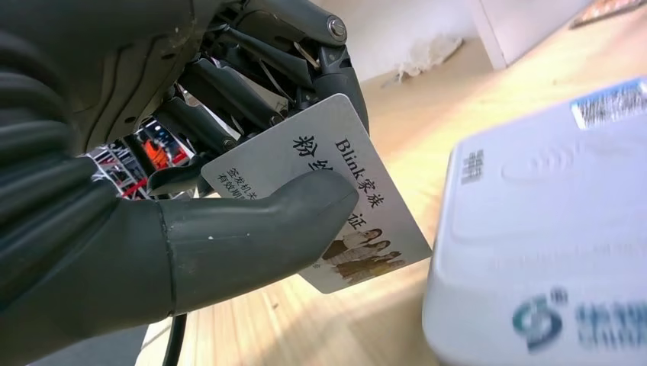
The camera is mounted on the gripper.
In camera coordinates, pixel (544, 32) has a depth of 317 mm.
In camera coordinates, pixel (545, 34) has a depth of 318 mm.
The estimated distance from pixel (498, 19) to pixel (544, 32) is 57 mm.
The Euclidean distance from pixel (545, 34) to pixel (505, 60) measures 54 mm.
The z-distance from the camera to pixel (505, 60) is 308 mm.
